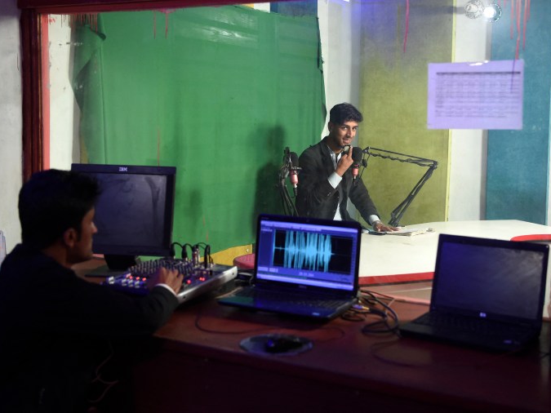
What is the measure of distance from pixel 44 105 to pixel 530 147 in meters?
3.72

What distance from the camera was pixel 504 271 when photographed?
5.51ft

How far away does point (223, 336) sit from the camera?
1660 mm

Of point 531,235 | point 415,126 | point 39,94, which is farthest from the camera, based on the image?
point 415,126

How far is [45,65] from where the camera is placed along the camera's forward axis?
2681 millimetres

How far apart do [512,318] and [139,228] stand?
120 centimetres

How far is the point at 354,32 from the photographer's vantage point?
499 cm

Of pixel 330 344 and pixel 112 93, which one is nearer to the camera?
pixel 330 344

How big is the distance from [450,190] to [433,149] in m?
0.35

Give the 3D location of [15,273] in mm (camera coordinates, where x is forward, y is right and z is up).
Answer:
(1500, -603, -156)

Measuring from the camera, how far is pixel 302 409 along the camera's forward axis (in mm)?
1538

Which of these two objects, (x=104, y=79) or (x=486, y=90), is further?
(x=104, y=79)

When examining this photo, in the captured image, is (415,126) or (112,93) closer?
(112,93)

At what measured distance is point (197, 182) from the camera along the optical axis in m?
3.71

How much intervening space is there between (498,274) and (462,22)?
12.1 ft

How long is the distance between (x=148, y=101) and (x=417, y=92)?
236cm

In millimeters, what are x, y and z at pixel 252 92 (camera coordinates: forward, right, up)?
(4157, -147, 731)

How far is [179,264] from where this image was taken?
2065 millimetres

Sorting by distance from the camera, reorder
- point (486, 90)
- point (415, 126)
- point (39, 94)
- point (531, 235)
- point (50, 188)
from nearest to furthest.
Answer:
point (50, 188), point (486, 90), point (39, 94), point (531, 235), point (415, 126)

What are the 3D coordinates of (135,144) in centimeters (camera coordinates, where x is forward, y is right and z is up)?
(320, -69, 30)

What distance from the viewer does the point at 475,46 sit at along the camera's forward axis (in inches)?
195

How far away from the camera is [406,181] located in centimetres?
499

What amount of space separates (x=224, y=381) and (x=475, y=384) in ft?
2.06
